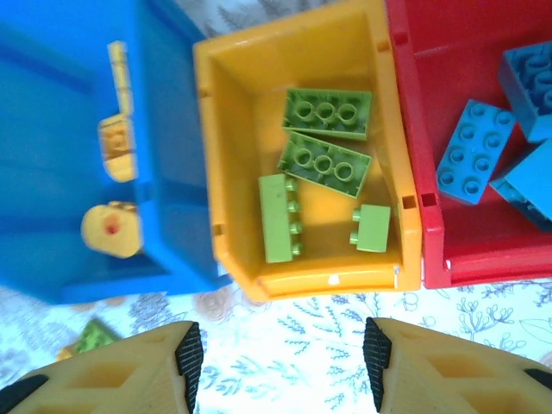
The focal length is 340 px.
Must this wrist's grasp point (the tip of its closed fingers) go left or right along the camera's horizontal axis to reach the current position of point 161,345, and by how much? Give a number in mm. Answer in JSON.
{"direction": "left", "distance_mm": 27}

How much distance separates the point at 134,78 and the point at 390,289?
0.204 meters

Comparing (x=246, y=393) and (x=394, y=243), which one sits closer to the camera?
(x=394, y=243)

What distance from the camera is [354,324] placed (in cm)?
25.9

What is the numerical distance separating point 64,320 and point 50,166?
162 mm

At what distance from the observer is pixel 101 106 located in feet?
1.087

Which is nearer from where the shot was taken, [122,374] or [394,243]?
[122,374]

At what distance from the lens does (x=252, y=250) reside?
23.9 cm

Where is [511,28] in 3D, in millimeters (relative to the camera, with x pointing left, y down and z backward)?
(-156, -120, -223)

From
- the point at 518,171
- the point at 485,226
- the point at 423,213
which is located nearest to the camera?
the point at 423,213

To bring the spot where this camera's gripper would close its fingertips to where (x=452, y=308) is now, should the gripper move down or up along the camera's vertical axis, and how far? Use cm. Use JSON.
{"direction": "down", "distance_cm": 3.8}

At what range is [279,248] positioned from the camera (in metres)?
0.243

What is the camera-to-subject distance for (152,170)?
0.187m

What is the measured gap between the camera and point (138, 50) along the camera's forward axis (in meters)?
0.192

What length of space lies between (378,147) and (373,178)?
0.103 ft

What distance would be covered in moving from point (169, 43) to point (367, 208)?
17.7 centimetres

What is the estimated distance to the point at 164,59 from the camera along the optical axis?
22.0cm

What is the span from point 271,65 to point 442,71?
12.6 cm

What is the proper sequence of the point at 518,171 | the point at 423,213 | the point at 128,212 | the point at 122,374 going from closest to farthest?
the point at 122,374, the point at 423,213, the point at 518,171, the point at 128,212

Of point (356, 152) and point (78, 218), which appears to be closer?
point (356, 152)

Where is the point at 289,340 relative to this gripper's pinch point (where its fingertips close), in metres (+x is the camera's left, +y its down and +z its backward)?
(-0.008, 0.073, -0.180)

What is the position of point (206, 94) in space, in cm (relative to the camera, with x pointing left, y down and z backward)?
(4.7, -7.3, -21.8)

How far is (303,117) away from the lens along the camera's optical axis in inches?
9.93

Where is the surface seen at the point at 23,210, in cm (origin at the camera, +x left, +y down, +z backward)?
(19.4, 0.2, -25.3)

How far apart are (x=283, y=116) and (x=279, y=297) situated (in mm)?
144

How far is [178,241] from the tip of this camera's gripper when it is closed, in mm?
125

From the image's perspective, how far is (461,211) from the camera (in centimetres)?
23.9
